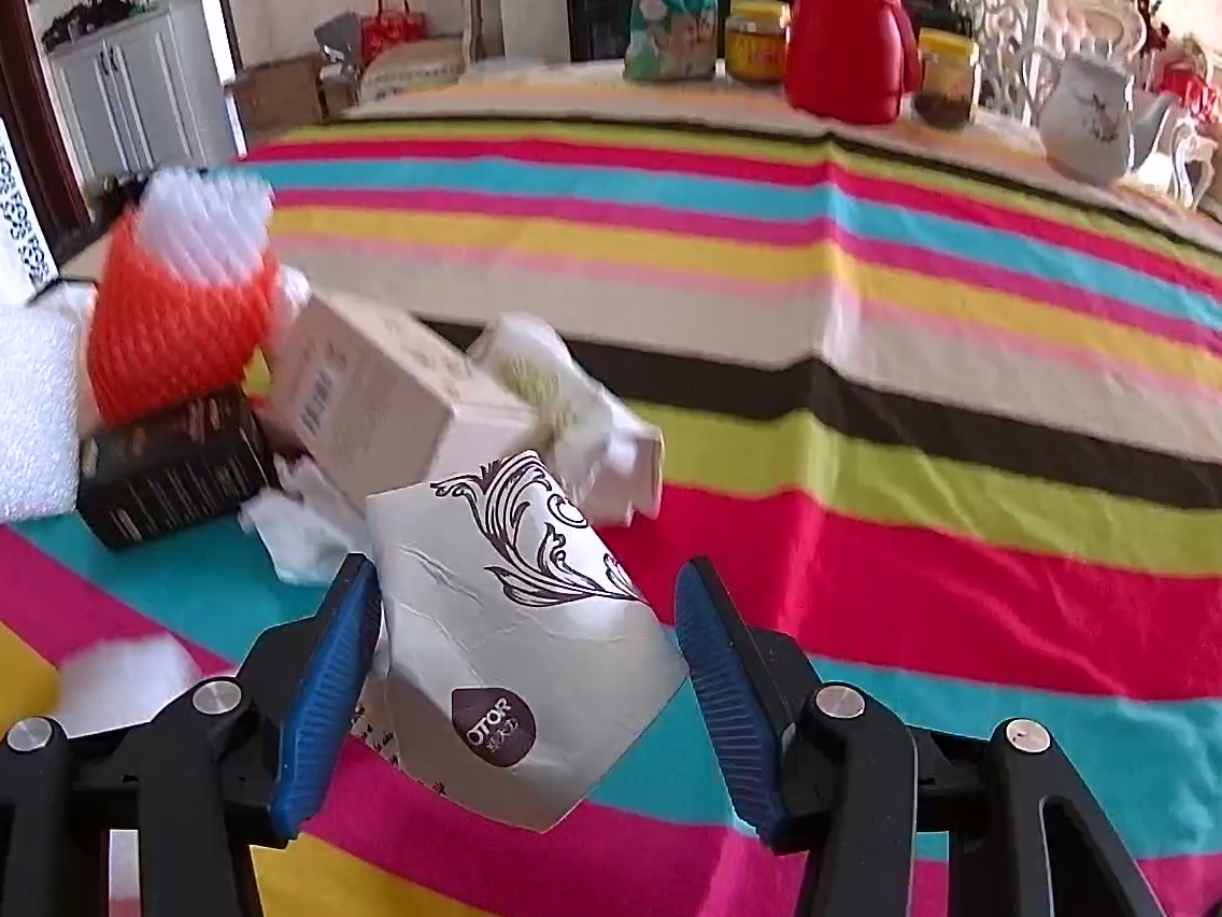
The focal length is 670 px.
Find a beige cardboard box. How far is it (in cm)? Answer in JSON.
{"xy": [386, 404], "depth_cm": 21.2}
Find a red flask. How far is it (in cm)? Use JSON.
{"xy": [852, 69], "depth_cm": 57.3}
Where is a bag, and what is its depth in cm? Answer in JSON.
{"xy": [392, 25], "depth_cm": 337.4}
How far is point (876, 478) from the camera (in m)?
0.25
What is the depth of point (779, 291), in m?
0.36
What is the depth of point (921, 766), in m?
0.06
